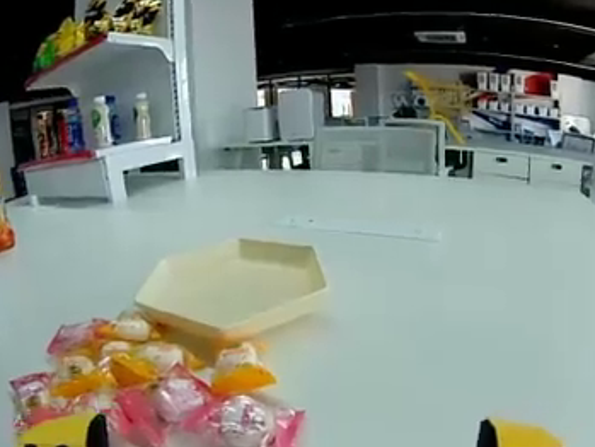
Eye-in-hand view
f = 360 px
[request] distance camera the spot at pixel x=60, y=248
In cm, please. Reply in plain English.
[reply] Measured from the camera, the spot at pixel x=60, y=248 is 62.3 centimetres away.
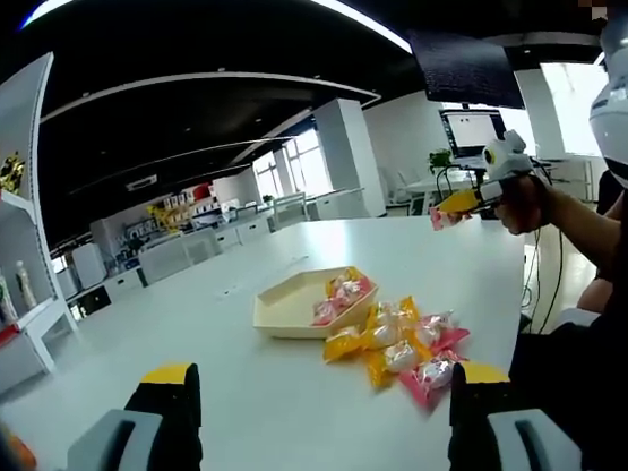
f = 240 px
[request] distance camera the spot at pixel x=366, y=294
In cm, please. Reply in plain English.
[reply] Measured from the camera, the spot at pixel x=366, y=294 is 34.5 centimetres away.
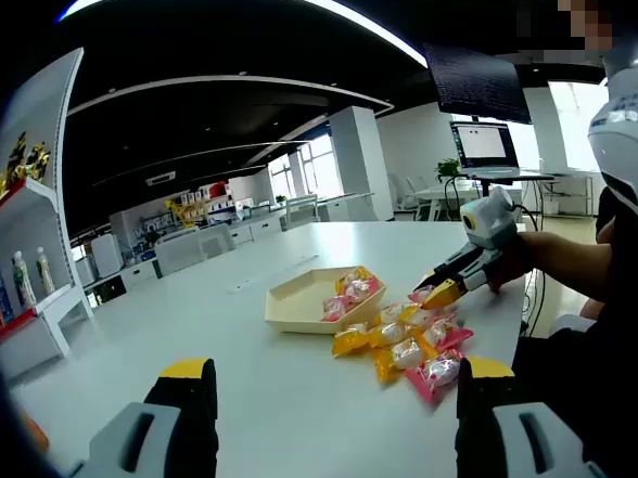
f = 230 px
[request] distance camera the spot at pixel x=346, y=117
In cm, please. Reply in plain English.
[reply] Measured from the camera, the spot at pixel x=346, y=117 is 403.6 centimetres away.
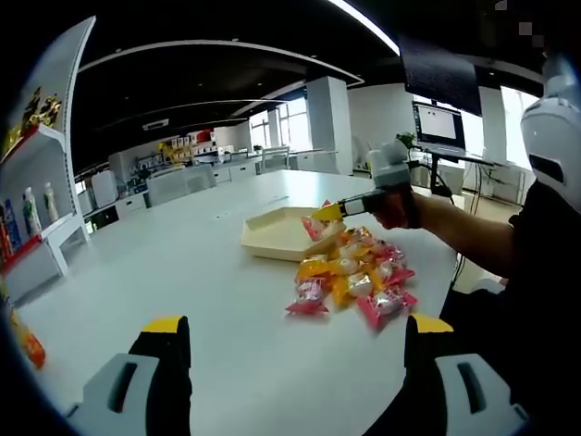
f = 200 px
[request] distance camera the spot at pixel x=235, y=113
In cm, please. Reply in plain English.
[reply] Measured from the camera, the spot at pixel x=235, y=113 is 577.2 centimetres away.
